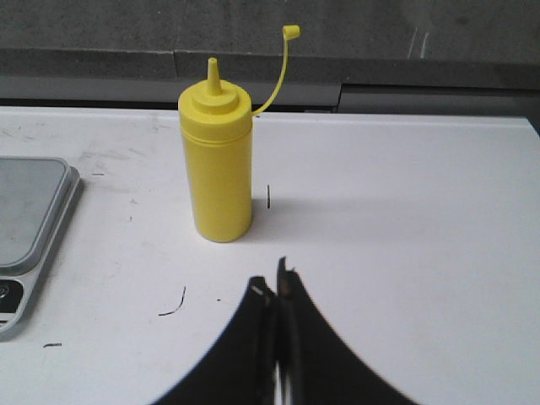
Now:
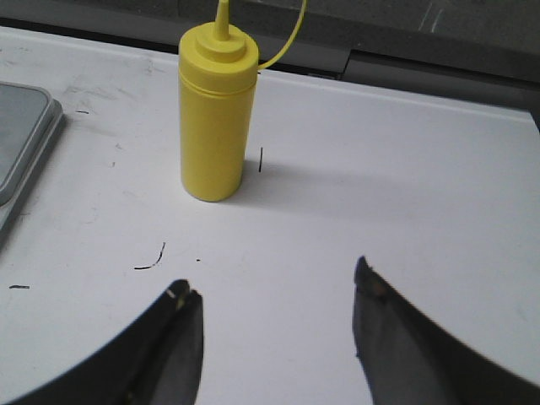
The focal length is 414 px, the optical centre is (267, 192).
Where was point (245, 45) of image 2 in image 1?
[237, 96]
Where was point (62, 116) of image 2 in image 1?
[80, 181]
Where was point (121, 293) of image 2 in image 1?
[148, 341]
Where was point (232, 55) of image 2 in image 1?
[226, 107]
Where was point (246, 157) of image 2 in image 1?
[254, 196]
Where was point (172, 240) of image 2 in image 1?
[192, 284]
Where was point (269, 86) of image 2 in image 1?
[269, 127]
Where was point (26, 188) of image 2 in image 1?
[52, 251]
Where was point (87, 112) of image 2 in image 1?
[102, 174]
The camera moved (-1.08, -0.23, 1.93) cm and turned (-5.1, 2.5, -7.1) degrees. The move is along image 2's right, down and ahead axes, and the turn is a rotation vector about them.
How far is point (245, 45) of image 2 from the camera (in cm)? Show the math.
Same point in image 1: (237, 96)
Lens distortion: small
With the camera's turn undone = (237, 96) rotated by (5.1, -2.5, 7.1) degrees = (233, 52)
Parallax in x = 233 - 245 = -12 px
Pixels from centre = 233 - 267 = -34 px
Depth = (focal length × move right - pixels from centre × move ahead) / parallax = (414 × (-1.08) - (-34) × 1.93) / (-12) = (-447.12 - (-65.62)) / (-12) = -381.5 / (-12) = 31.8 cm
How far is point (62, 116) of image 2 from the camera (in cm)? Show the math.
Same point in image 1: (80, 181)
Lens distortion: small
With the camera's turn undone = (80, 181) rotated by (5.1, -2.5, 7.1) degrees = (61, 118)
Parallax in y = 118 - 116 = 2 px, too small to triangulate
Depth ≈ 46.6 cm
